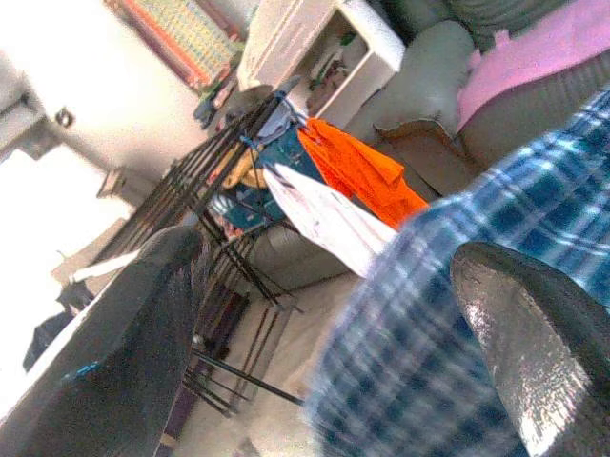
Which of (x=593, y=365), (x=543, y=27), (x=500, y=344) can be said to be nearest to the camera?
(x=593, y=365)

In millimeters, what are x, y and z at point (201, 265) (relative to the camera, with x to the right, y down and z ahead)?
(-26, 9, 92)

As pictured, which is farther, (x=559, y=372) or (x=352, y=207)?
(x=352, y=207)

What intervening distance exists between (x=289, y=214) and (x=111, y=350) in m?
0.760

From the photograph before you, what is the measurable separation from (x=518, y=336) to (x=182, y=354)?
68 millimetres

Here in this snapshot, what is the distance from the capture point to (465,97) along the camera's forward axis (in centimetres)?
97.2

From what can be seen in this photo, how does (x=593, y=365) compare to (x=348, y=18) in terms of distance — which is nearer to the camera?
(x=593, y=365)

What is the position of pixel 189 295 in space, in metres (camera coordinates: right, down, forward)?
(-0.026, 0.014, 0.083)

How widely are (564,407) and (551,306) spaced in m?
0.016

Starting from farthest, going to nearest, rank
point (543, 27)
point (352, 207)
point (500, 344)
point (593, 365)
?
point (543, 27) → point (352, 207) → point (500, 344) → point (593, 365)

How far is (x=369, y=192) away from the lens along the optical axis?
0.855 metres

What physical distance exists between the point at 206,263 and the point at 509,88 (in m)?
0.929

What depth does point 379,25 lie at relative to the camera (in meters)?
1.210

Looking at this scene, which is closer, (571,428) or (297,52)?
(571,428)

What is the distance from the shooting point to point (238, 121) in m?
1.019

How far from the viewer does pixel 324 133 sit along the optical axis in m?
0.845

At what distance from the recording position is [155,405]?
7.0 cm

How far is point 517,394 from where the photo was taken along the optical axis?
7.7 cm

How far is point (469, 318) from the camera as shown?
0.100 metres

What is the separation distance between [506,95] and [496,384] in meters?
0.892

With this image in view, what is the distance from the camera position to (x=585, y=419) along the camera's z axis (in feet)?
0.195

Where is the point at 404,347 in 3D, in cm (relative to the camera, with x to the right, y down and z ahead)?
(4.6, 5.7, 18.4)

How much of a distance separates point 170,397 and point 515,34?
1.363 meters
